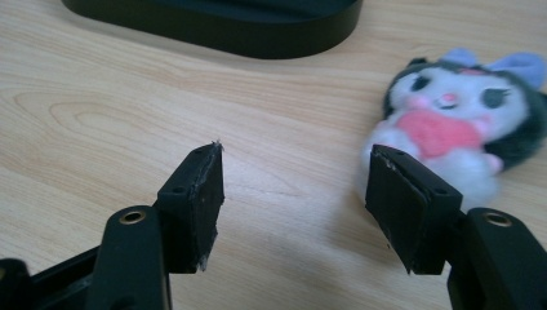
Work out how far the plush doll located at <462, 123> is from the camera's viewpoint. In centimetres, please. It's about 11.1 cm away.
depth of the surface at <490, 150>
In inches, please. Maybe 4.7 in.
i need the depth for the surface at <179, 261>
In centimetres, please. It's about 7.3 cm away.
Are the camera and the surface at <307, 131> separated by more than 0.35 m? no
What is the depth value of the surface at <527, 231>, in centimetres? It's 6.1 cm away.
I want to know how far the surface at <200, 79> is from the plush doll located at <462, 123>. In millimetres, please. Just about 159 mm.
